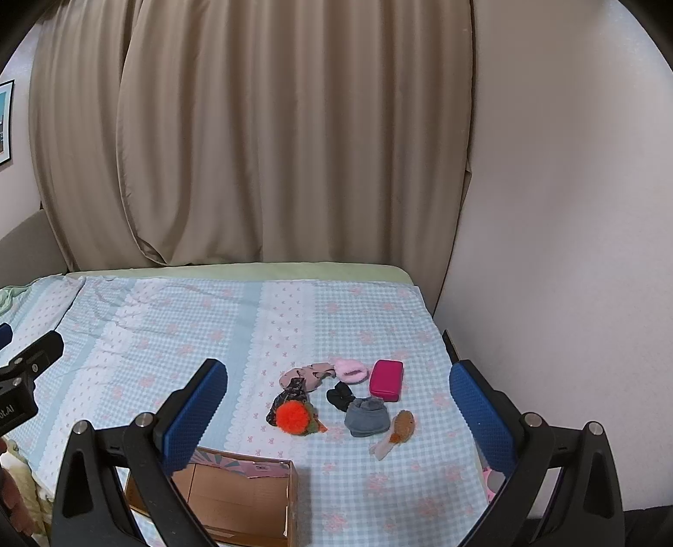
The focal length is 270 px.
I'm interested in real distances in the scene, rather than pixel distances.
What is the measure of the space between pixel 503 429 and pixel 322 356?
0.62m

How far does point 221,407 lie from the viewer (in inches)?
20.07

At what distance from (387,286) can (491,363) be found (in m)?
0.44

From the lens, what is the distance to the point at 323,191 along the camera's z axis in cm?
91.4

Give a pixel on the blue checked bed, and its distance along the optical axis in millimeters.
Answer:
(206, 337), 685 millimeters

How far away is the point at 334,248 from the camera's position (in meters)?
1.05

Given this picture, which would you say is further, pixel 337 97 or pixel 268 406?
pixel 337 97

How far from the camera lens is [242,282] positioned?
2.977 feet

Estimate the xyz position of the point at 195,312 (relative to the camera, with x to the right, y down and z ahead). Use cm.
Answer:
(-46.1, 12.3, 77.0)

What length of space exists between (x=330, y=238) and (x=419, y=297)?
406 millimetres

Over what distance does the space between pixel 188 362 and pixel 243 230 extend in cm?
57.0

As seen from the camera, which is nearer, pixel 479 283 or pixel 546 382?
pixel 546 382

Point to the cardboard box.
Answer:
(232, 501)

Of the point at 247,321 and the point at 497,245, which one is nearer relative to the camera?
the point at 497,245

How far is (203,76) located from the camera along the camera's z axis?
663mm

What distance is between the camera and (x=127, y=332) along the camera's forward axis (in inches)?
26.08

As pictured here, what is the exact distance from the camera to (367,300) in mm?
847

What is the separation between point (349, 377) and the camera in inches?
22.49

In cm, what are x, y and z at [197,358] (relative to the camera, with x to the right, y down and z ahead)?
(-37.6, 22.8, 61.9)
